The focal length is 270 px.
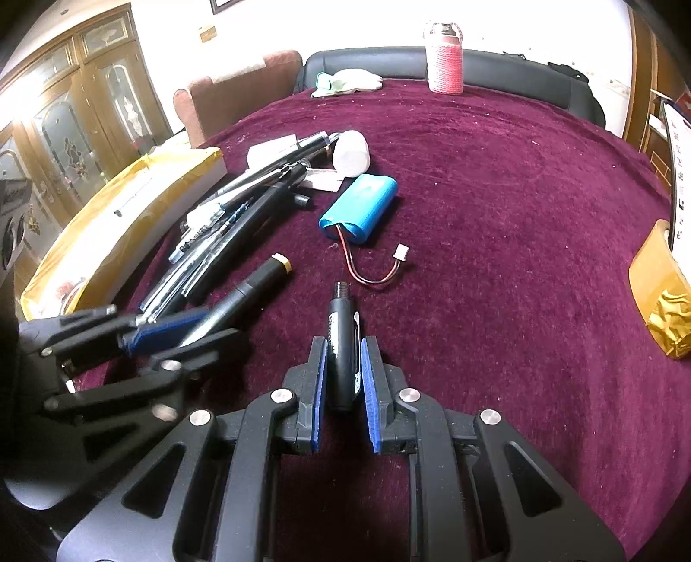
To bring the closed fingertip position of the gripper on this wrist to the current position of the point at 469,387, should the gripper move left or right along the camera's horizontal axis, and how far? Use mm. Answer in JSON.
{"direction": "right", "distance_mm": 59}

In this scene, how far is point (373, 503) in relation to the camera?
0.270 feet

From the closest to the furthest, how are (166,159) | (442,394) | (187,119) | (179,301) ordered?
1. (442,394)
2. (179,301)
3. (166,159)
4. (187,119)

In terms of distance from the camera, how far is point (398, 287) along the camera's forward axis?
0.497 feet

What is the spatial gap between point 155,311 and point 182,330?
0.05 metres

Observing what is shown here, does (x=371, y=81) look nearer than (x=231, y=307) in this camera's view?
No

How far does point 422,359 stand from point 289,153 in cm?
21.0

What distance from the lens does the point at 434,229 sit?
0.585ft

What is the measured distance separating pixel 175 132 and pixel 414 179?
3.50 meters

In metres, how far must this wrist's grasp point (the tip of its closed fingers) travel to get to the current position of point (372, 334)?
0.02

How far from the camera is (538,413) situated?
0.297 ft

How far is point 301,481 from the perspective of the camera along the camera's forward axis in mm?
92

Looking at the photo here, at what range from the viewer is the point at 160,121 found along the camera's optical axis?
222.1 cm

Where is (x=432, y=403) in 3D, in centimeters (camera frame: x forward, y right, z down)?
(7.5, 2.9, 3.8)

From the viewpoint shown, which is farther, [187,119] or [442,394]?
[187,119]

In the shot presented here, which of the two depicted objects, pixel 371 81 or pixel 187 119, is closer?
pixel 371 81

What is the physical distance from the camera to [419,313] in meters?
0.14

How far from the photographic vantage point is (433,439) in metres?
0.06

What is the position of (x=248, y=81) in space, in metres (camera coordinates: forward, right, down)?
(1.162, -0.549, -1.178)

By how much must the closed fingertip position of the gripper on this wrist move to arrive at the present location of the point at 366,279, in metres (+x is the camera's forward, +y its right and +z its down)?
(0.029, 0.014, -0.038)

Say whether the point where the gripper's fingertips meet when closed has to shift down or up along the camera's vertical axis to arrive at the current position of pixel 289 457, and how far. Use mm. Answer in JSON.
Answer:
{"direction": "down", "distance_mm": 43}

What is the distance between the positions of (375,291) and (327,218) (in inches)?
2.39

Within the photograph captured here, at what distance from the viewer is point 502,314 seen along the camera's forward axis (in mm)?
128

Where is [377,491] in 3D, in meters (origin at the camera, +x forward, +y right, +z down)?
(0.086, 0.015, 0.088)

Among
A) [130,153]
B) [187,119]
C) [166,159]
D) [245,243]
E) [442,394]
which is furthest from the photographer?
[130,153]

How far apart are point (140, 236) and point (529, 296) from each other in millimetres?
310

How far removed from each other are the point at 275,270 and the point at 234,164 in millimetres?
242
